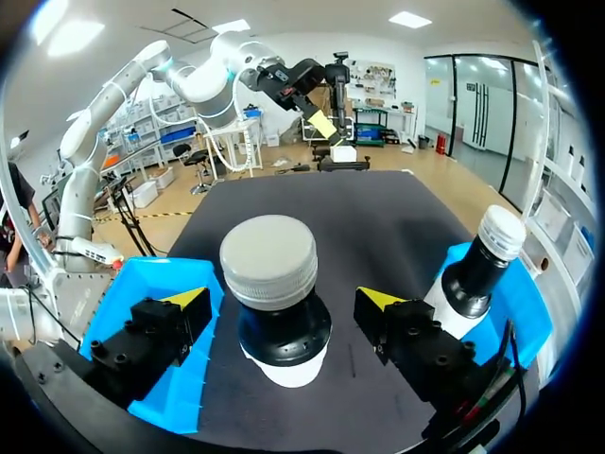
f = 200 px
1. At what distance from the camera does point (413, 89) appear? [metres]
The depth is 3.23 metres.
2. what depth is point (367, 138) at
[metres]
Approximately 3.56 metres.
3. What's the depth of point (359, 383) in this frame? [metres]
0.16 metres from the camera.
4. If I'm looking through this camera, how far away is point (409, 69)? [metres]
I'd estimate 2.95 metres.
